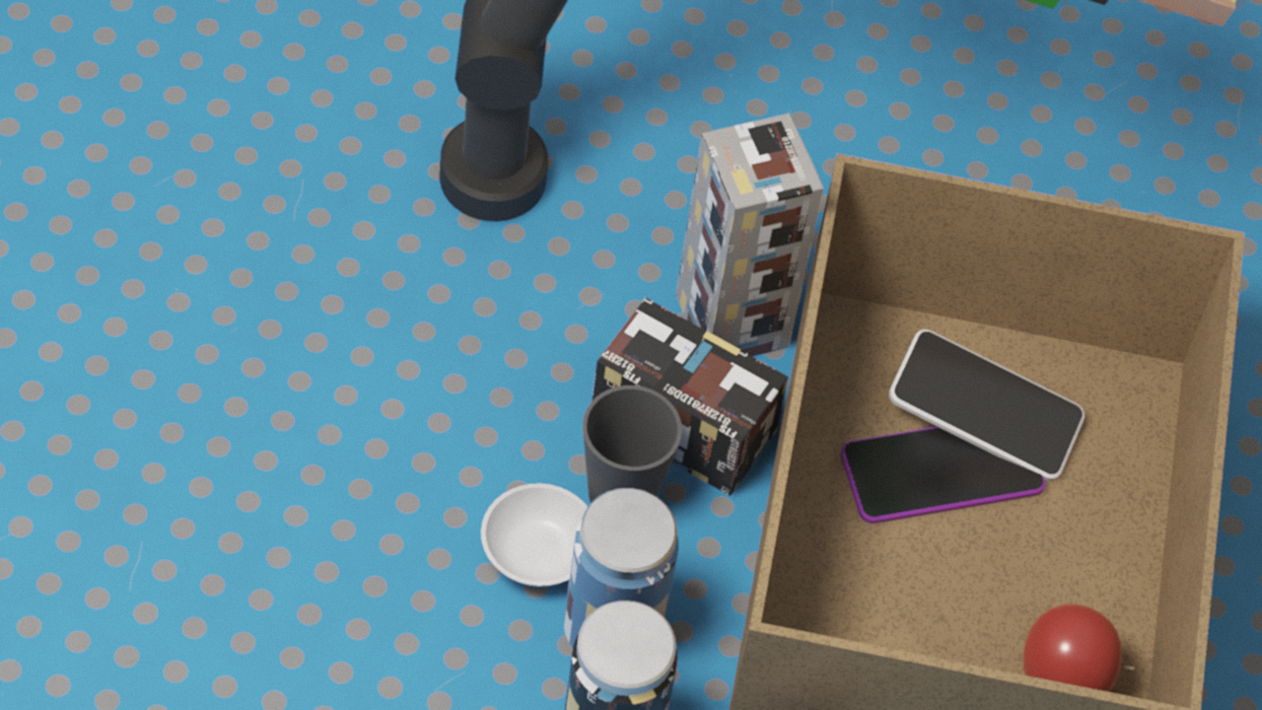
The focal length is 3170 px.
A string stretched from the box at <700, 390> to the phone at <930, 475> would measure 19 cm.
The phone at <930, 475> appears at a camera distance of 235 cm.
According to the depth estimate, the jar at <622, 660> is 210 cm from the camera.
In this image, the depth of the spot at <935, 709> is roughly 213 cm.
